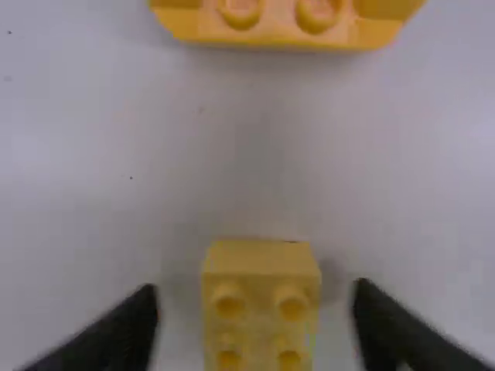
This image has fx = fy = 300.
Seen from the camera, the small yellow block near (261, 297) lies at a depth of eight centimetres.
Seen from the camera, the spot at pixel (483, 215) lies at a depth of ten centimetres.
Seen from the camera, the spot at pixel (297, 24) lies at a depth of six centimetres.
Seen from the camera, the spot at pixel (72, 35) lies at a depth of eight centimetres.
